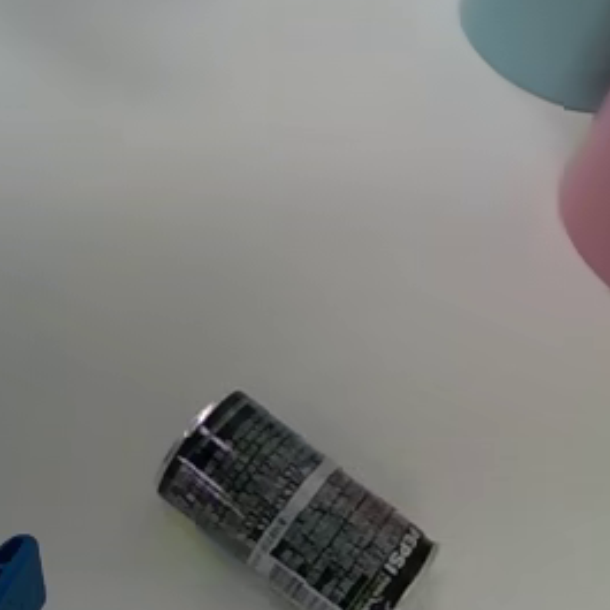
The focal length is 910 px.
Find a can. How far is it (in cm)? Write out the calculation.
Pixel: (332, 549)
Edges: (187, 428), (399, 602)
Apparent size = √((399 − 187)² + (602 − 428)²) = 274 px
Physical size ≈ 10.3 cm
Depth = focal length × physical size / apparent size = 910 × 10.3 / 274 = 34.2 cm
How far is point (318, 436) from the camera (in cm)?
41.3
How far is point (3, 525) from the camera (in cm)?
35.1
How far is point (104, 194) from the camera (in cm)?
45.6
